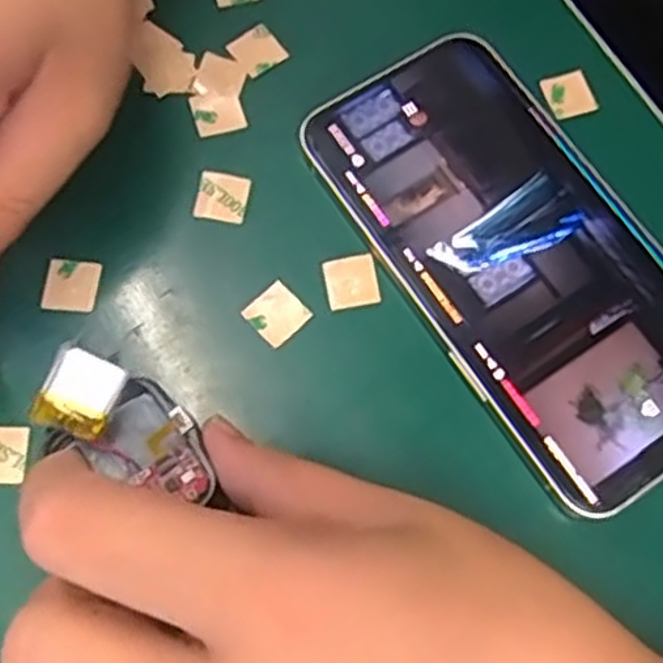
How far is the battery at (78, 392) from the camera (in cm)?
22.6
